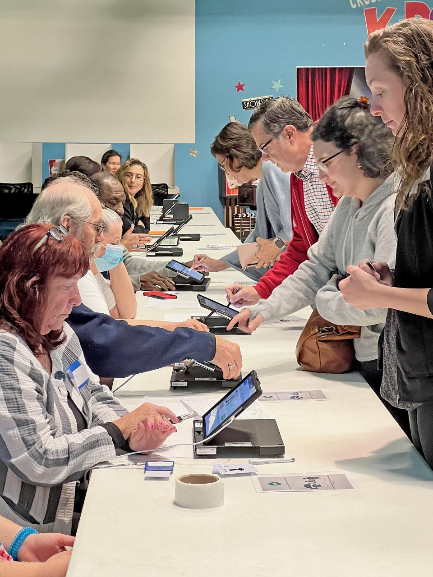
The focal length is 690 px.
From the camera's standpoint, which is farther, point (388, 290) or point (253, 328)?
point (253, 328)

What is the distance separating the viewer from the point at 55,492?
1502mm

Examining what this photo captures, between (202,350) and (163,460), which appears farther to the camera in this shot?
(202,350)

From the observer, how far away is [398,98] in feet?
4.91

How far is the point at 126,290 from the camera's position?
3002mm

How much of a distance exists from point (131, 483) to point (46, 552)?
21cm

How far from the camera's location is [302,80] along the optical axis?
30.6ft

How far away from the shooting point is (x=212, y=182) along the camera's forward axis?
9.60 metres

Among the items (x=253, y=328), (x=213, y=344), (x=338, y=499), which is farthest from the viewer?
(x=253, y=328)

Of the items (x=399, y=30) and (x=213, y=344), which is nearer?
(x=399, y=30)

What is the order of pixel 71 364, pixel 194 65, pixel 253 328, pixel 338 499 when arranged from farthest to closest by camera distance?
pixel 194 65
pixel 253 328
pixel 71 364
pixel 338 499

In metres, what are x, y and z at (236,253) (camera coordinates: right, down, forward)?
(0.12, -0.20, 3.96)

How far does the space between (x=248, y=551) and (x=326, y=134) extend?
1.39 metres

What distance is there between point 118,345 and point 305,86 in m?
8.00

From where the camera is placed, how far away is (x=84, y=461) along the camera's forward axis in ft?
4.85

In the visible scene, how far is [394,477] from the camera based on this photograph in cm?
144

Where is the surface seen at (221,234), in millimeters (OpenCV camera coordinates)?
(46, -486, 6180)

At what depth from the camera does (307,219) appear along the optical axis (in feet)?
9.67

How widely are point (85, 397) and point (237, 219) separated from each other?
756 centimetres

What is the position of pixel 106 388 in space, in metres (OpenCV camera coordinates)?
(-0.30, 0.27, 1.87)

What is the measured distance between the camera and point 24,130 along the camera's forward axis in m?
8.85

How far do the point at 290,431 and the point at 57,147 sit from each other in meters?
7.96

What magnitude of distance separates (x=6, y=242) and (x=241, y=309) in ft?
3.76
